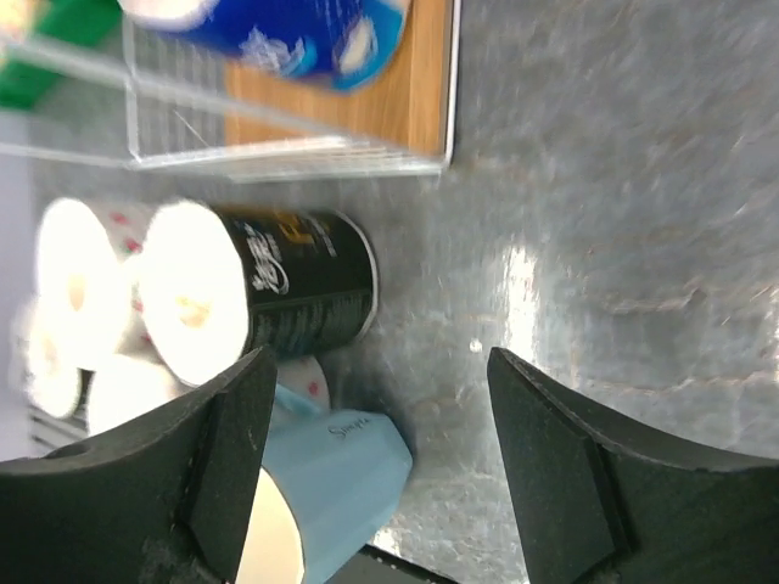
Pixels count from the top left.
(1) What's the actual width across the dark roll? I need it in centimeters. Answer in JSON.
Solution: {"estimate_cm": 8.0}
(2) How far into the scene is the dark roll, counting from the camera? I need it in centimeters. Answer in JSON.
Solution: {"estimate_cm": 24.2}
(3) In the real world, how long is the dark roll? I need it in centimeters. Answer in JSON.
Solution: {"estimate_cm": 13.6}
